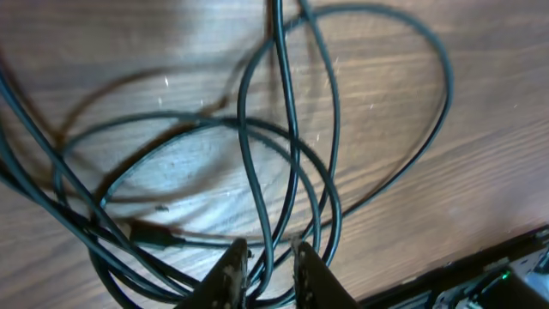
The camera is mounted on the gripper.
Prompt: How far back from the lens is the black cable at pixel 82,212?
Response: 15.4 cm

